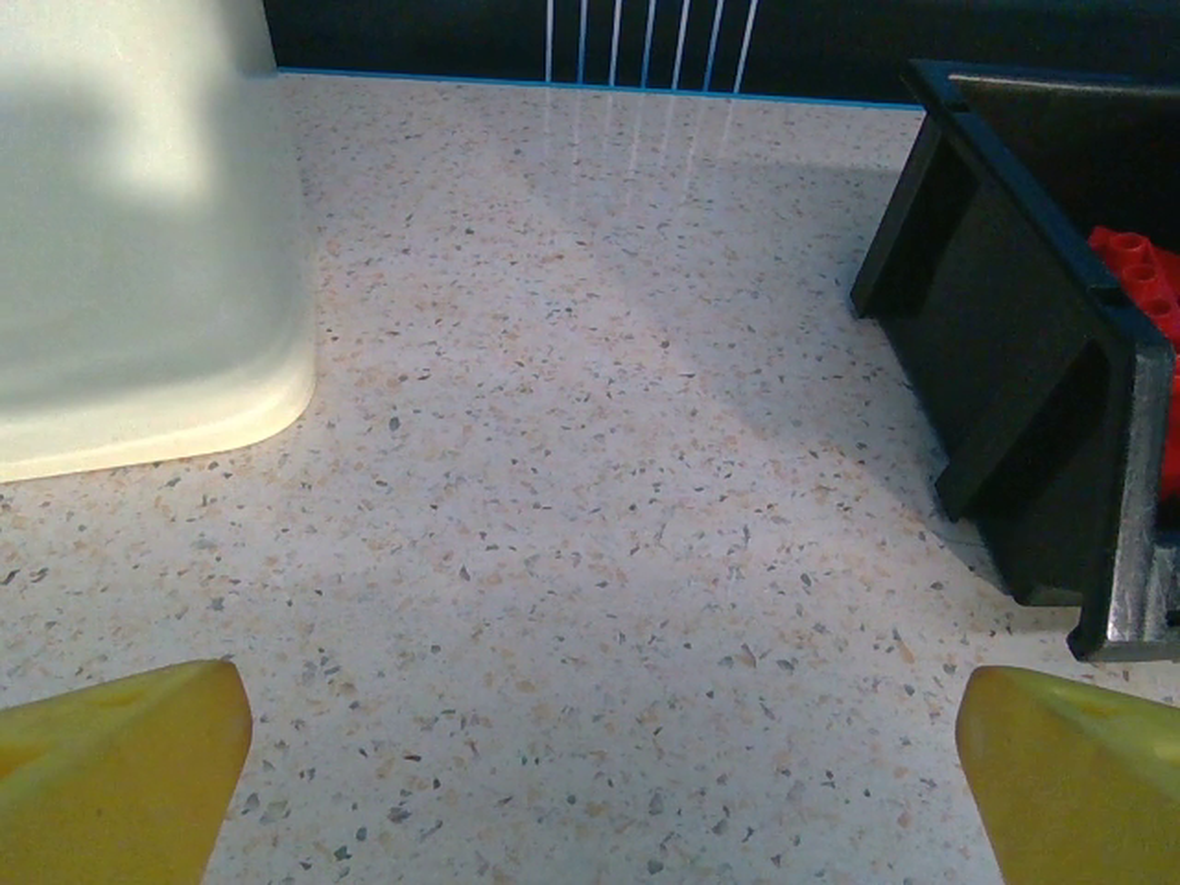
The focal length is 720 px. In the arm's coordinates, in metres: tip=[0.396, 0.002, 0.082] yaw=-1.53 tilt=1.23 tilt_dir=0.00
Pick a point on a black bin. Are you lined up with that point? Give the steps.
Black bin: at (1038, 369)
Spot straight below the gripper: (569, 849)
Error right in the image ≈ 0.105 m
Error up in the image ≈ 0.089 m
Image right, in the arm's axes = (cos(yaw), sin(yaw)) = (cos(-1.53), sin(-1.53)) = (0.041, -0.999)
Image up, in the arm's axes = (-sin(yaw), cos(yaw)) = (0.999, 0.041)
Move = error right × image right + error up × image up = 0.105 × (0.041, -0.999) + 0.089 × (0.999, 0.041) = (0.093, -0.101) m
Target = tip + move = (0.396, 0.002) + (0.093, -0.101) = (0.489, -0.099) m
Distance to move = √(0.093² + (-0.101)²) = 0.137 m
Lined up (within 0.02 m)? 0.137 ≥ 0.02, so no
